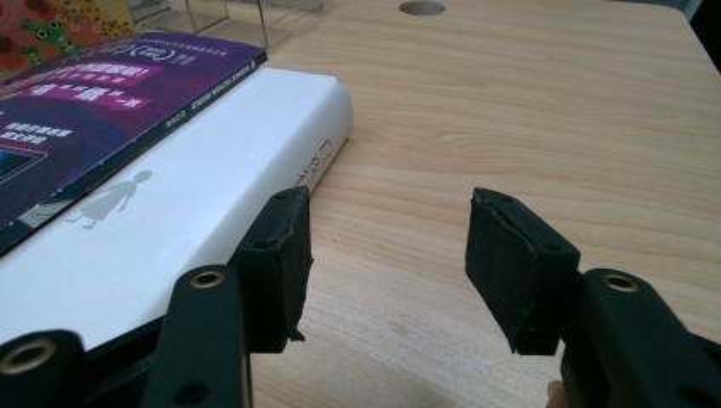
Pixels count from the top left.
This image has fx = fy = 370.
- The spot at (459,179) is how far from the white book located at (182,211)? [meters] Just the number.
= 0.138
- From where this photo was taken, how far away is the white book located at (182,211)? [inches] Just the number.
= 5.3
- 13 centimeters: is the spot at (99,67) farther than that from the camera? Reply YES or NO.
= YES.
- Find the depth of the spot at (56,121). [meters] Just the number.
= 0.163
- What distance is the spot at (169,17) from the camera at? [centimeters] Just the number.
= 37.8
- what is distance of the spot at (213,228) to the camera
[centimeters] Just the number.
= 13.0
